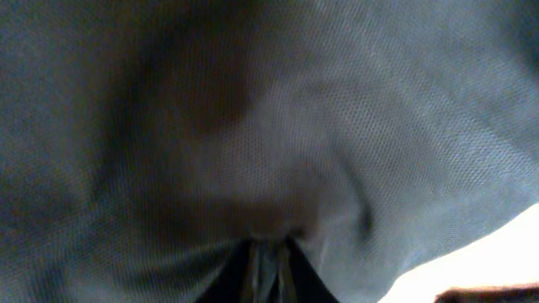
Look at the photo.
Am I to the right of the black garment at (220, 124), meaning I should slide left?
yes
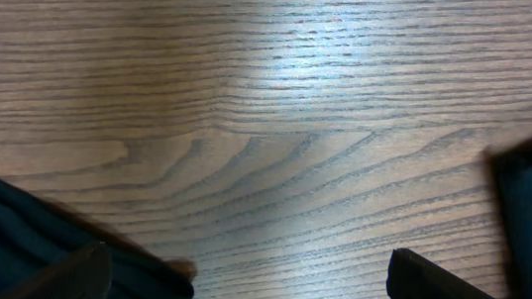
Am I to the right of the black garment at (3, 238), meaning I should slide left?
yes
